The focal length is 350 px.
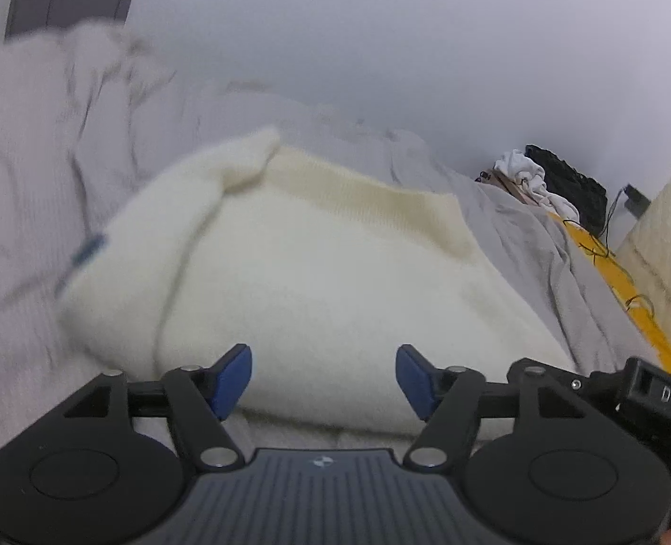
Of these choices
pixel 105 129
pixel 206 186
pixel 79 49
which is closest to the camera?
pixel 206 186

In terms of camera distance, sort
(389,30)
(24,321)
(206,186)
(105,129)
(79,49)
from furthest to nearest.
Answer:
1. (389,30)
2. (79,49)
3. (105,129)
4. (206,186)
5. (24,321)

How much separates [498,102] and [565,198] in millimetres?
441

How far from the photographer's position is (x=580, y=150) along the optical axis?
1.188 m

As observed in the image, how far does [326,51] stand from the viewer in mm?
1109

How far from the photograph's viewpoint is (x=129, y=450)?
55 millimetres

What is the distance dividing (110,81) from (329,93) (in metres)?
0.887

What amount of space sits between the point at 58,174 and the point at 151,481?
38.2cm

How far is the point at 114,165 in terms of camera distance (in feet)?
1.023

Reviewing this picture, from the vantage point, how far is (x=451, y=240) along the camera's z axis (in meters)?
0.459

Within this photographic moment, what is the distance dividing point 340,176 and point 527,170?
1036mm

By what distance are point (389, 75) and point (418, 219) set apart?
36.89 inches

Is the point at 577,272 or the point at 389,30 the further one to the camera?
the point at 389,30

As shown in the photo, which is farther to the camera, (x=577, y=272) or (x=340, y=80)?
(x=340, y=80)

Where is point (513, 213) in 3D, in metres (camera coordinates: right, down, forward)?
(0.421, -0.138, 0.765)

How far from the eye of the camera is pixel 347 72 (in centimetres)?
115.0

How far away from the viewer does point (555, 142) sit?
3.910ft

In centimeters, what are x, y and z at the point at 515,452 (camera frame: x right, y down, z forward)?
(3.6, 3.5, 5.7)

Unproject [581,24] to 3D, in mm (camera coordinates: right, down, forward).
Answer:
(948, -938, 858)

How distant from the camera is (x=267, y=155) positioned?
16.02 inches

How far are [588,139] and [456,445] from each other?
1.620 metres

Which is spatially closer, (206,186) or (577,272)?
(206,186)

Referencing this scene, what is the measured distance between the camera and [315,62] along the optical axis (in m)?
1.138
